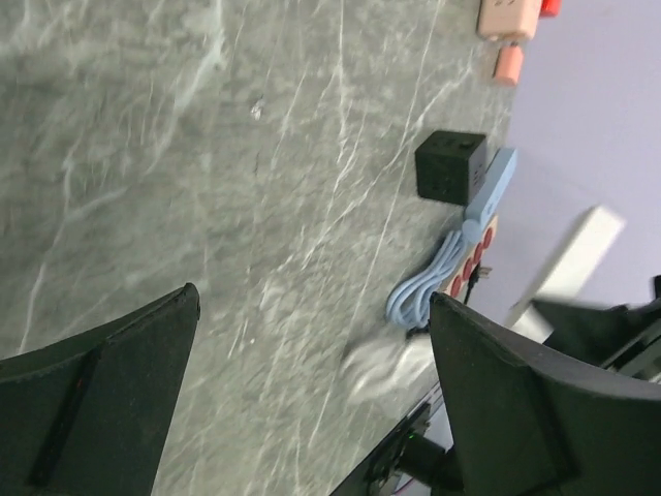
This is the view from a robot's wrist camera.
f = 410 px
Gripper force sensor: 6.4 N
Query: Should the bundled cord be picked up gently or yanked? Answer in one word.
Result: Gently
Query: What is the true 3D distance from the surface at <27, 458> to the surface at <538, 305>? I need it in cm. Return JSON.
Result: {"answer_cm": 39.1}
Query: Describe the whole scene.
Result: A grey-green surface with white marble-like veins fills most of the view, and much of it is empty. Along its right edge are a dark cube, a light blue bundled cord and some pinkish items, with a plain pale lavender-grey area beyond. Two dark gripper fingers reach in from the bottom corners, and some things at the lower right are blurred.
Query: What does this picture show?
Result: A gripper's two dark fingers are over a grey-green marbled surface, with a black cube, a bundled light blue cord and a few other items along the right side.
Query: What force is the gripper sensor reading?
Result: 6.4 N
